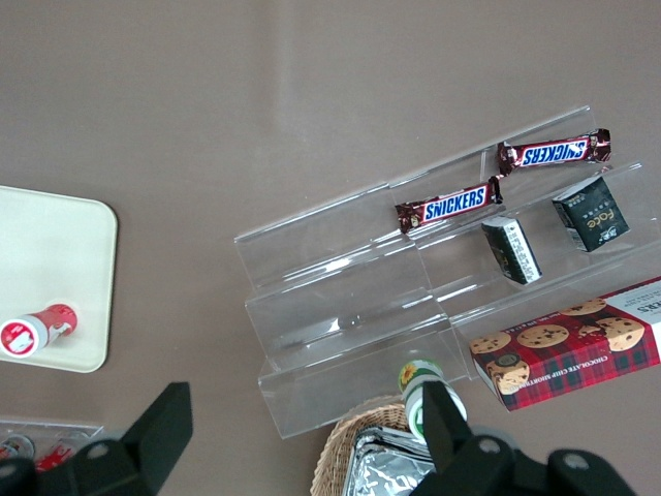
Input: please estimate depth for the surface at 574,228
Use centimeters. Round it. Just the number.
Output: 48
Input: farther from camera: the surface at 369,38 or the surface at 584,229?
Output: surface at 369,38
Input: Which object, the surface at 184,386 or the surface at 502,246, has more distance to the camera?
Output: surface at 502,246
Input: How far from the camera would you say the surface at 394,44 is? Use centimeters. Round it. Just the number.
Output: 55
